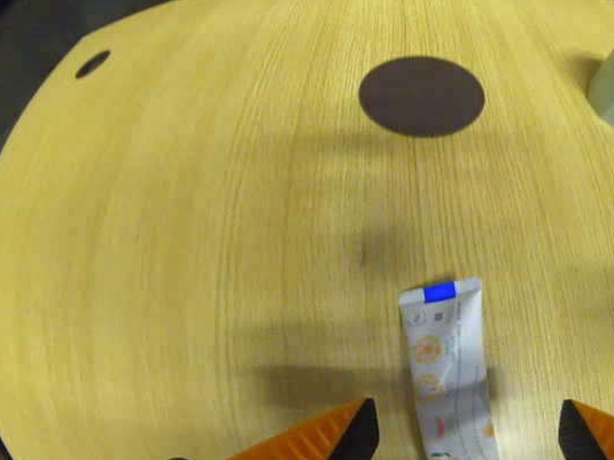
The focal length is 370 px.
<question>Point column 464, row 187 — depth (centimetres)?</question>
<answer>The camera is 23.9cm from point column 464, row 187.</answer>
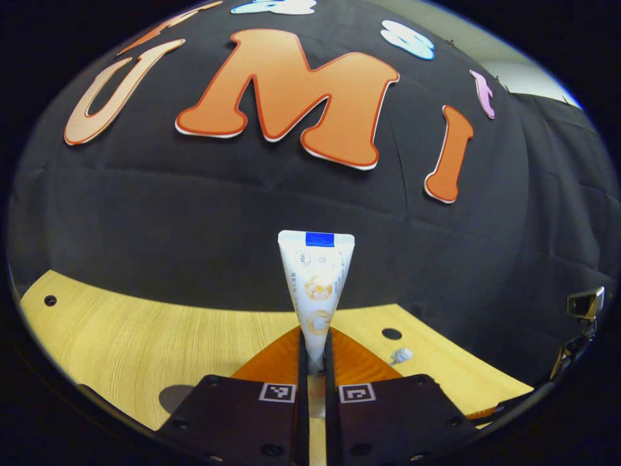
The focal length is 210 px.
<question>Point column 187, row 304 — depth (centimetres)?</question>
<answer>The camera is 36.5cm from point column 187, row 304.</answer>
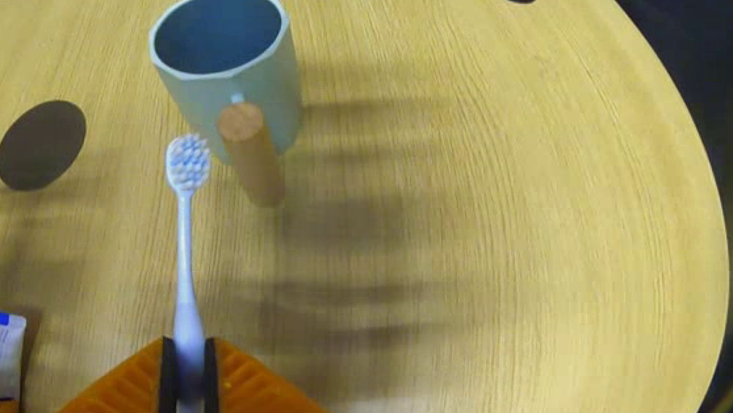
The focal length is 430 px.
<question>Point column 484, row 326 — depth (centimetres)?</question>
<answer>The camera is 29.4cm from point column 484, row 326.</answer>
